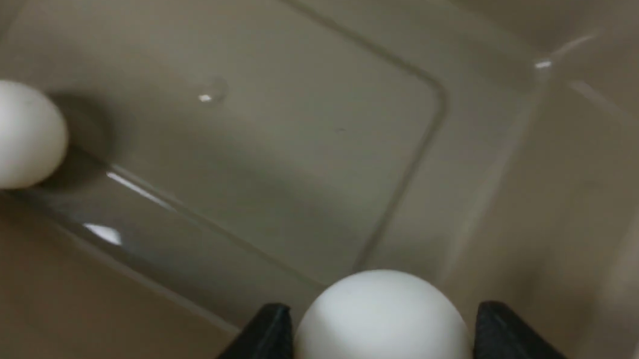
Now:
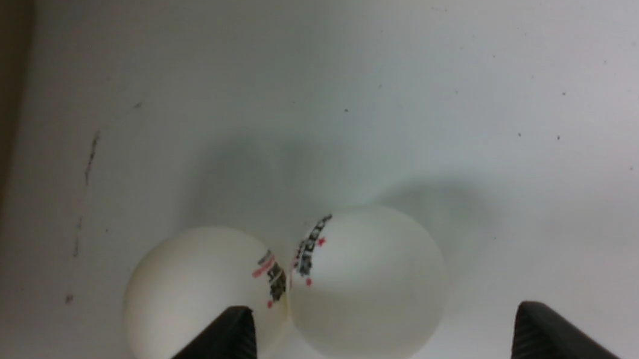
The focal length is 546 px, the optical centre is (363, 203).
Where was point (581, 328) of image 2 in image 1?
on the gripper
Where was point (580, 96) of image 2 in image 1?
out of view
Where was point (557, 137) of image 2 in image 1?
out of view
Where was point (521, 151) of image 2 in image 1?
out of view
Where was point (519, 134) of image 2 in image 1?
out of view
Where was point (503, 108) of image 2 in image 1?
out of view
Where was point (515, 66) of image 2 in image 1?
out of view
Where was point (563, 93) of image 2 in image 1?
out of view
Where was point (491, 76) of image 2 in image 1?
out of view
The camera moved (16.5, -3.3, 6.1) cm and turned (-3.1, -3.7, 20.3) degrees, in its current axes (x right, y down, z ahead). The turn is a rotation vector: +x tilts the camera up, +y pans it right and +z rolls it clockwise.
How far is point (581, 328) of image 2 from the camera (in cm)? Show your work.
Same point in image 1: it moves with the camera, so can't triangulate
Depth by eye: about 15.7 cm
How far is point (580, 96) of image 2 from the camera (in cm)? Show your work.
Same point in image 1: out of view, so can't triangulate
Depth by eye: about 15.8 cm
